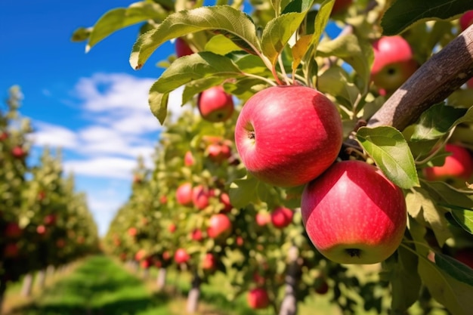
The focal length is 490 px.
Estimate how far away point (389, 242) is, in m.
0.36
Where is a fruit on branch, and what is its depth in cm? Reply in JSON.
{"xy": [353, 214], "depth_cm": 36.2}
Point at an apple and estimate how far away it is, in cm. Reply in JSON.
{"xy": [288, 134], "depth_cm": 35.9}
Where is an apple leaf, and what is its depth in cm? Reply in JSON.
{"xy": [198, 23], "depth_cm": 36.9}
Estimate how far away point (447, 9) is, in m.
0.39
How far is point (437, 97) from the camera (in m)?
0.36
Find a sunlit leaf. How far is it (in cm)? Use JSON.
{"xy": [390, 154], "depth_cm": 34.3}
